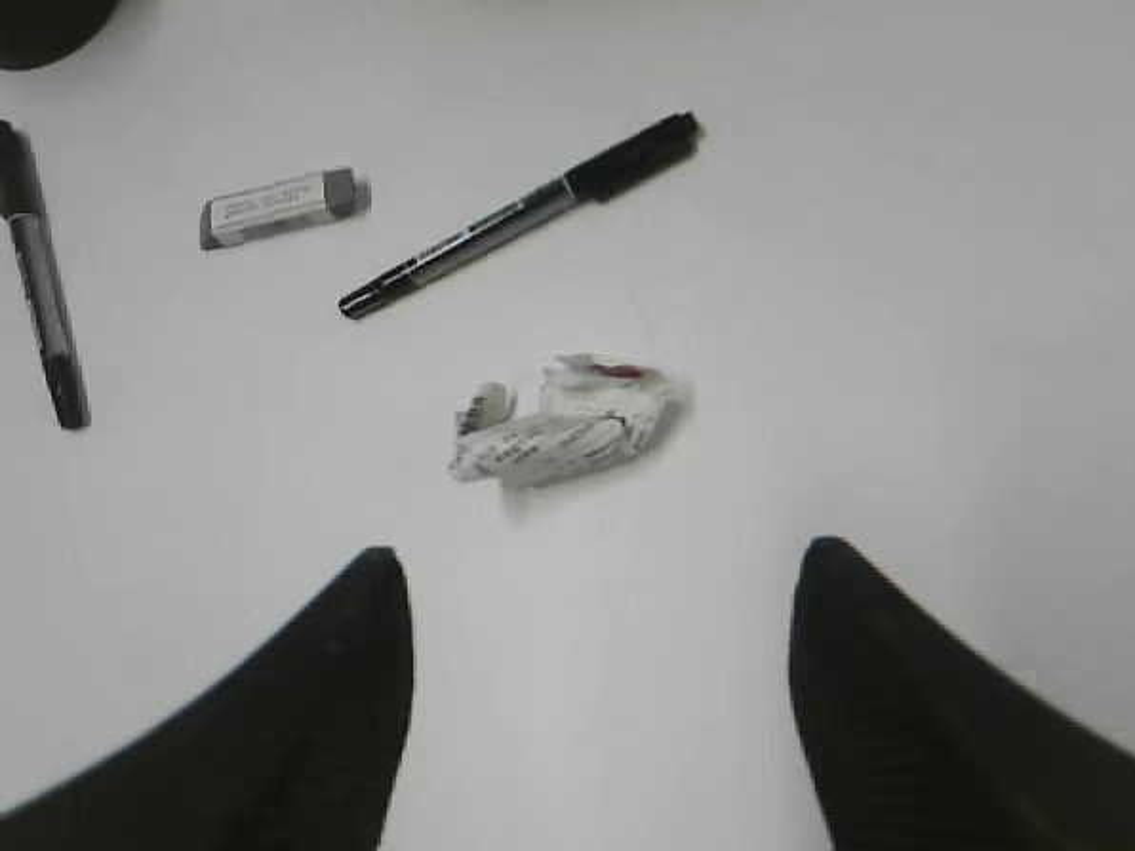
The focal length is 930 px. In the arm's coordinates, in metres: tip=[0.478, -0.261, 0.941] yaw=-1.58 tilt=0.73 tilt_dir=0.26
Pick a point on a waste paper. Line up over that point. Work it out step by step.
Waste paper: pixel (560, 421)
Spot straight below the gripper: (719, 652)
Offset right in the picture ≈ -0.044 m
Offset up in the picture ≈ 0.069 m
Picture right, in the arm's axes = (cos(yaw), sin(yaw)) = (cos(-1.58), sin(-1.58)) = (-0.009, -1.000)
Picture up, in the arm's axes = (-sin(yaw), cos(yaw)) = (1.000, -0.009)
Move = offset right · picture right + offset up · picture up = -0.044 · (-0.009, -1.000) + 0.069 · (1.000, -0.009) = (0.069, 0.043) m
New position = tip + move = (0.478, -0.261) + (0.069, 0.043) = (0.547, -0.218) m
Distance to move = √(0.069² + 0.043²) = 0.081 m
Lined up before the move (within 0.02 m)? 0.081 ≥ 0.02, so no
